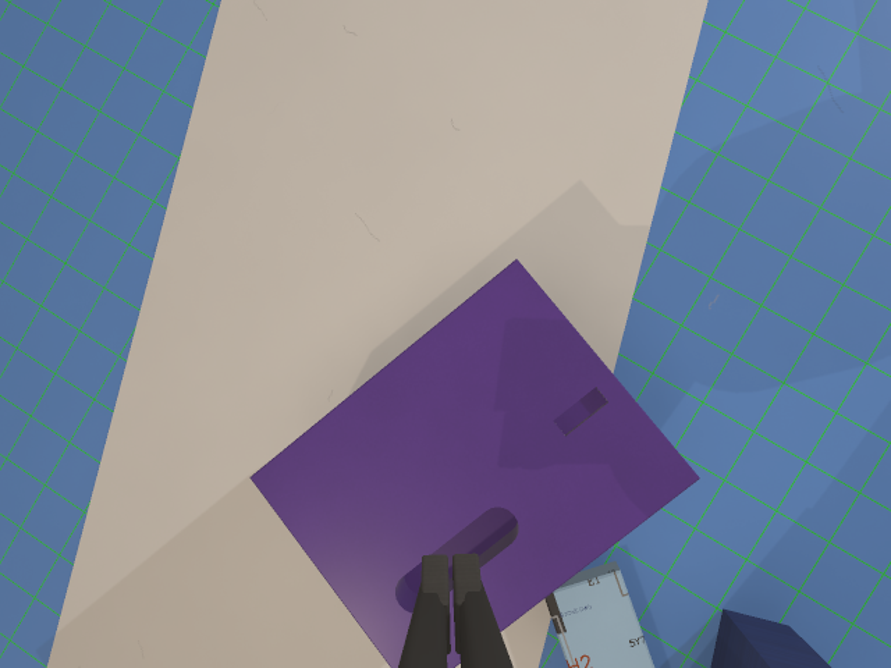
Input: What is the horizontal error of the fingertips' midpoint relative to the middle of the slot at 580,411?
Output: 2 in
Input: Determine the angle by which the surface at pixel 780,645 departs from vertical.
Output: 0 degrees
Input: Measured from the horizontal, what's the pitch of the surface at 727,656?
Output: 90 degrees
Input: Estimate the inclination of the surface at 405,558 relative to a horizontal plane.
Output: 0 degrees
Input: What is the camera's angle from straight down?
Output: 7 degrees
